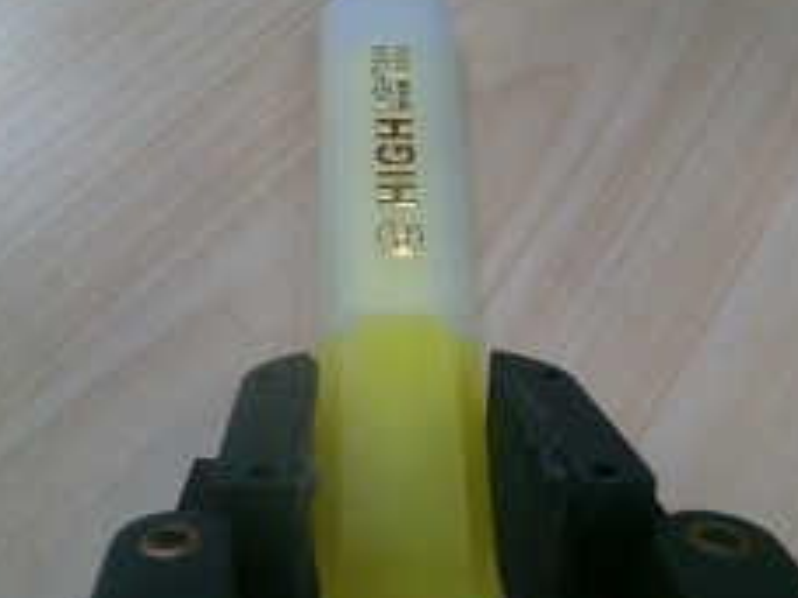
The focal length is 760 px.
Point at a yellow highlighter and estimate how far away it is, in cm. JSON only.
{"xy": [404, 526], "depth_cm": 8.7}
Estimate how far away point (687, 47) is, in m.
0.158
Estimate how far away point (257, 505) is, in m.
0.072
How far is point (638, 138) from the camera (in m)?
0.145
